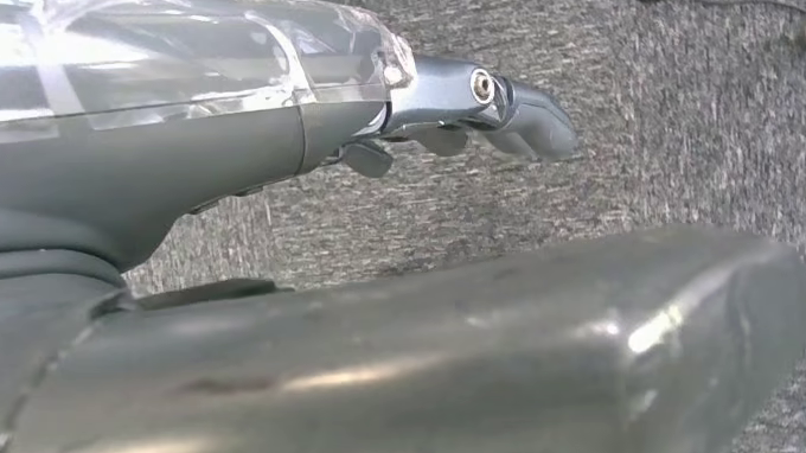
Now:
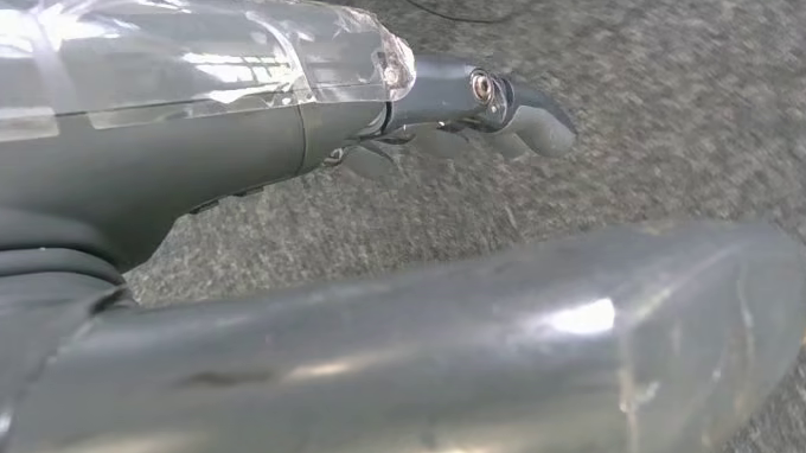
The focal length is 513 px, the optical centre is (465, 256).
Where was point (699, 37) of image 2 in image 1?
out of view
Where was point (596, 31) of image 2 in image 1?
out of view
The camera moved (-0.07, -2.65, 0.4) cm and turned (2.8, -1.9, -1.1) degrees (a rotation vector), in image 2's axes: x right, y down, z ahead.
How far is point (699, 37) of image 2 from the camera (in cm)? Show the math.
Match in image 1: out of view, so can't triangulate
Estimated depth ≈ 38.9 cm
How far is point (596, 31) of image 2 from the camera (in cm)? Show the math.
Match in image 1: out of view, so can't triangulate
Estimated depth ≈ 41.5 cm
